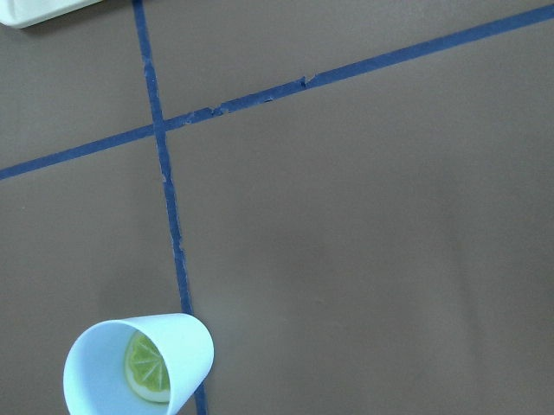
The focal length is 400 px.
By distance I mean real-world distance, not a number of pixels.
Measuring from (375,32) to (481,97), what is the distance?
0.09 metres

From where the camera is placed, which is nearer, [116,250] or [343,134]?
[343,134]

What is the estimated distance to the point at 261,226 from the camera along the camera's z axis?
0.31 meters

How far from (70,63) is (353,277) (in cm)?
31.8

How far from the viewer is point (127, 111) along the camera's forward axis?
0.35 m

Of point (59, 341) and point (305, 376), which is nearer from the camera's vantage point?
point (305, 376)

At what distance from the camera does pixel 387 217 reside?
28.9 cm

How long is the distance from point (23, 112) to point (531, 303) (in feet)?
1.48

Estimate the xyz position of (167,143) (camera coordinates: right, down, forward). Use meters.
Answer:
(-0.094, -0.053, 0.339)

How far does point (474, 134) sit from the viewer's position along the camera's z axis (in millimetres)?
279

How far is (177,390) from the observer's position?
0.24 m

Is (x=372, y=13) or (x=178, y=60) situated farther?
(x=178, y=60)

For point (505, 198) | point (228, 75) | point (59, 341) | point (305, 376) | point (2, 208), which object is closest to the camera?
point (505, 198)

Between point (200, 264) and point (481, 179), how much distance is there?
0.716 feet

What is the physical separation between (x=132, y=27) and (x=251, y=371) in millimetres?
311

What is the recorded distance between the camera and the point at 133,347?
295 millimetres

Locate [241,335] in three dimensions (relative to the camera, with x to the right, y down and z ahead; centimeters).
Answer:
(-2.9, 10.0, 31.0)

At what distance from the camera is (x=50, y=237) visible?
361mm

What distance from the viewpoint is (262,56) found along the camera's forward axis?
1.060ft

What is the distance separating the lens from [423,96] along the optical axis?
289 millimetres

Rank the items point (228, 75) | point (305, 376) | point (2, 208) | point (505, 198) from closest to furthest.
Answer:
point (505, 198) → point (305, 376) → point (228, 75) → point (2, 208)

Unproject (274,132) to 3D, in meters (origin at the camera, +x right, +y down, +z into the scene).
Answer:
(-0.003, -0.058, 0.315)
